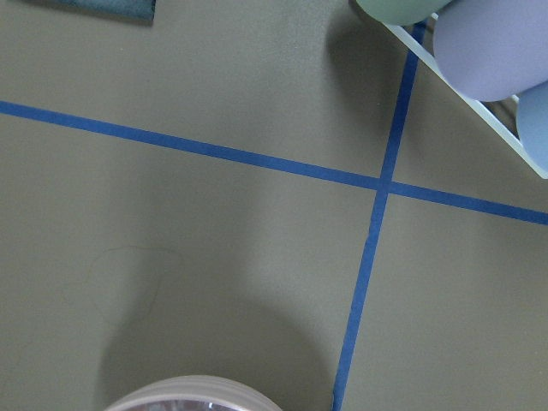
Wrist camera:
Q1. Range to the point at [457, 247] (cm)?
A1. Its depth is about 32.9 centimetres.

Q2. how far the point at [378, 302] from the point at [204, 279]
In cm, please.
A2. That's roughly 14.7 centimetres.

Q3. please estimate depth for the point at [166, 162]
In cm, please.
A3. Estimated at 33.1 centimetres.

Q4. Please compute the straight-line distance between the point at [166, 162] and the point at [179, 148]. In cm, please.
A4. Roughly 1.6 centimetres.

